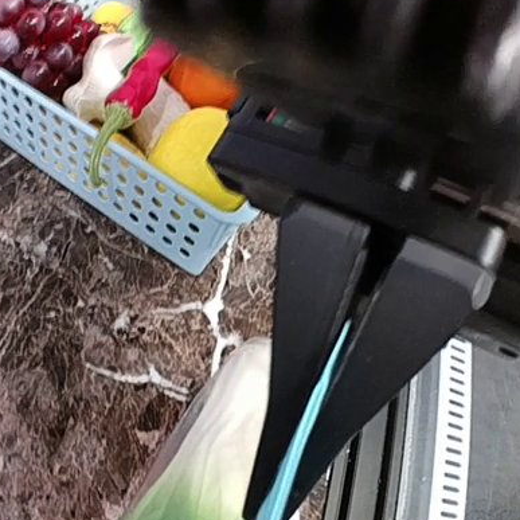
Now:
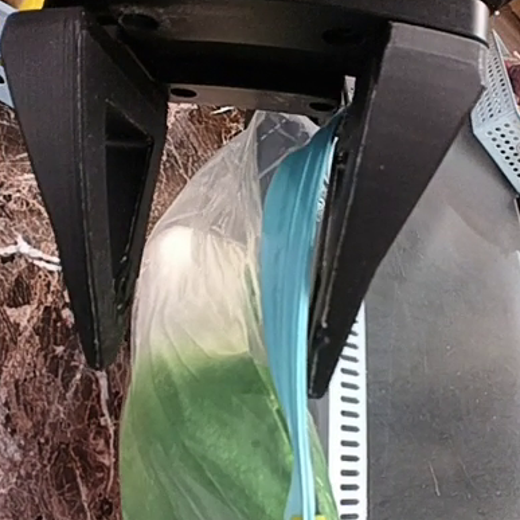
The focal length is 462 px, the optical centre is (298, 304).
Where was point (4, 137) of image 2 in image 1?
[139, 271]
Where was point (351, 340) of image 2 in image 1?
[454, 472]
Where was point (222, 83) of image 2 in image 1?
moved
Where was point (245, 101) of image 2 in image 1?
moved
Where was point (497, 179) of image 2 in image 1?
out of view
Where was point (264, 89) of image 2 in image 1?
moved
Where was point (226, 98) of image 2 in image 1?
moved
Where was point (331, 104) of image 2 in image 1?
moved
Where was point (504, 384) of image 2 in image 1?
out of view
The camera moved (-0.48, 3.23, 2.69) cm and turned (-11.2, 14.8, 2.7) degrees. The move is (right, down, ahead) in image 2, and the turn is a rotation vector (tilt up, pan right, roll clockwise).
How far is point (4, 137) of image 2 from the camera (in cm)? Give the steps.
Same point in image 1: (139, 271)
Lens distortion: too large to triangulate
Depth ≈ 23.8 cm
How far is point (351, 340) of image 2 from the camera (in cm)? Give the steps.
Same point in image 1: (454, 472)
Lens distortion: too large to triangulate
Depth ≈ 36.1 cm
